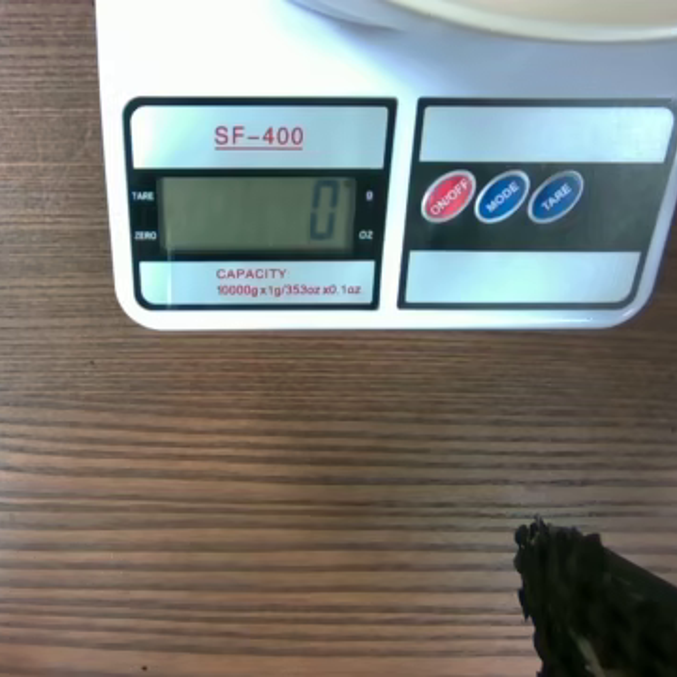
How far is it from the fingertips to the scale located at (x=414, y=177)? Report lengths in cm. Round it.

11

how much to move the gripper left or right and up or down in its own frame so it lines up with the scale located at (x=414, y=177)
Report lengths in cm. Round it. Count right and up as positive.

[4, 4]

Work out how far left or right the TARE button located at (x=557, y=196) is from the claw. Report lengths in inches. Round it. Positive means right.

3

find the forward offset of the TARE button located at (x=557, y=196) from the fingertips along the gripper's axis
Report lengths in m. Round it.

0.09

